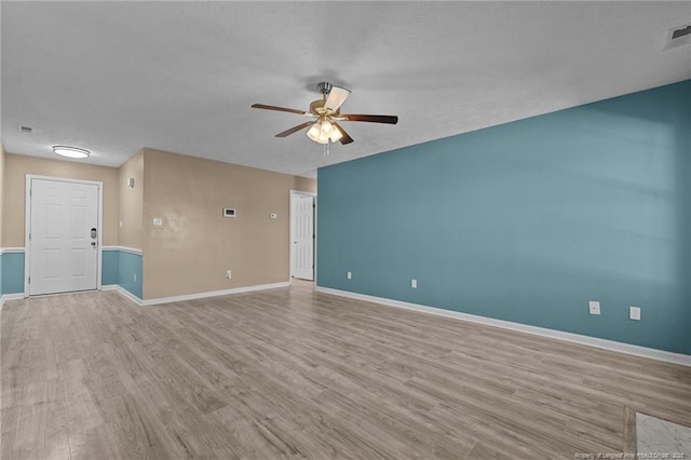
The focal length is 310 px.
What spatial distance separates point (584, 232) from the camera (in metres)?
3.27

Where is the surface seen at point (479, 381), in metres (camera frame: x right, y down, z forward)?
(1.05, 1.18, 2.38)

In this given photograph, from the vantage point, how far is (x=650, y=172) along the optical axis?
2932mm

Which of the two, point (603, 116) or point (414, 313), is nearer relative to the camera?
point (603, 116)

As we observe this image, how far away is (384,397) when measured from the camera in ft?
7.02

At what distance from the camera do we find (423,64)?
2.48m

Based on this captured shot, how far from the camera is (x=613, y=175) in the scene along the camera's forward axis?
312 cm

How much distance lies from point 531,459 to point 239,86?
342cm

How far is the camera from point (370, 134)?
4223 millimetres

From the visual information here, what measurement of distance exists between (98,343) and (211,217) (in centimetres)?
283

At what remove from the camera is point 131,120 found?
3658 millimetres

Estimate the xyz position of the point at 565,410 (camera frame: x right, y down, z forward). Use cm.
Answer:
(143, 118, 199)

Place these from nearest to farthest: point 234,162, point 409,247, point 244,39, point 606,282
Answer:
point 244,39 → point 606,282 → point 409,247 → point 234,162

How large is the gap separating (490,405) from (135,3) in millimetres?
3373

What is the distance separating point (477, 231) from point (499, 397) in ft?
7.72

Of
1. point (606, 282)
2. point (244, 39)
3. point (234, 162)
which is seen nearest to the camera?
point (244, 39)

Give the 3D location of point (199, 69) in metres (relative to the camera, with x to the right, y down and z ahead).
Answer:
(-1.22, -1.34, 2.55)

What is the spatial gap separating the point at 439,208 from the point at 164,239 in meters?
4.43

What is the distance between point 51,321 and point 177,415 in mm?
3383

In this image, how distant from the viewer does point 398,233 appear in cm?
497

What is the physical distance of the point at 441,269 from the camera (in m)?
4.43

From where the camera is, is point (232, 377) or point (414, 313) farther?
point (414, 313)
